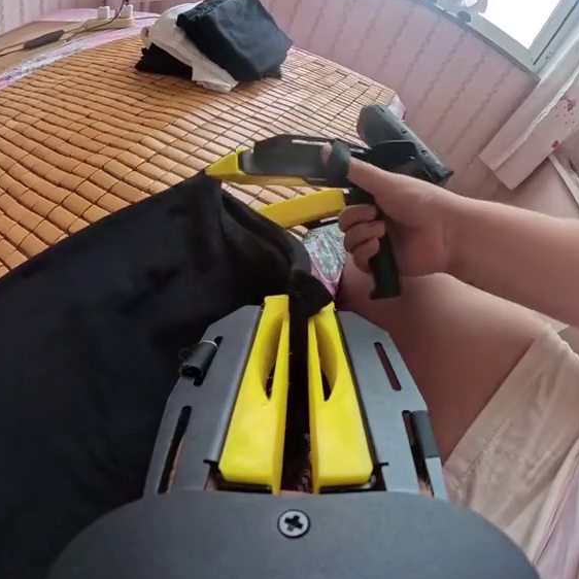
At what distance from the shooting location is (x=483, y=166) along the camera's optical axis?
136.4 cm

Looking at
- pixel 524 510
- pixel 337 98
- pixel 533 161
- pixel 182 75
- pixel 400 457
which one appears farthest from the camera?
pixel 533 161

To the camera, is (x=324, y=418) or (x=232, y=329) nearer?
(x=324, y=418)

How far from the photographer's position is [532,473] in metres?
0.154

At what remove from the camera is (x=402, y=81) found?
1.284m

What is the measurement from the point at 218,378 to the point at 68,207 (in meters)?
0.373

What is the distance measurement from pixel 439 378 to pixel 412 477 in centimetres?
22.8

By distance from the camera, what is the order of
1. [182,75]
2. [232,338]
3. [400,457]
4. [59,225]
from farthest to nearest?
1. [182,75]
2. [59,225]
3. [232,338]
4. [400,457]

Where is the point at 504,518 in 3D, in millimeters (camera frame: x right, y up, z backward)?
(172, -187, -147)

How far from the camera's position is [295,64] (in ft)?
2.511

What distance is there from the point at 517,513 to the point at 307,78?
0.984m

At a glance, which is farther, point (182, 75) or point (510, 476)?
point (182, 75)

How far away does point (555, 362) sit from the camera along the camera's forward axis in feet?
0.627

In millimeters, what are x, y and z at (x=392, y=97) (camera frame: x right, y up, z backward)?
(338, 654, -818)

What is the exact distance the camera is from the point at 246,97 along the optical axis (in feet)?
1.824

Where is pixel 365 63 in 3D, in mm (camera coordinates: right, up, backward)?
(403, 1266, -1295)

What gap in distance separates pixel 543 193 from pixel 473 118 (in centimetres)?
56.5

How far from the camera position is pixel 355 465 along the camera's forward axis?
0.060 meters

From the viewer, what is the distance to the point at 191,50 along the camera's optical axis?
0.496 m

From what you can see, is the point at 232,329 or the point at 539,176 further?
the point at 539,176

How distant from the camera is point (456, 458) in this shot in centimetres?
20.1

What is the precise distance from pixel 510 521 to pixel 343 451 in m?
0.235

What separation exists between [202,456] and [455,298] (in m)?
0.282
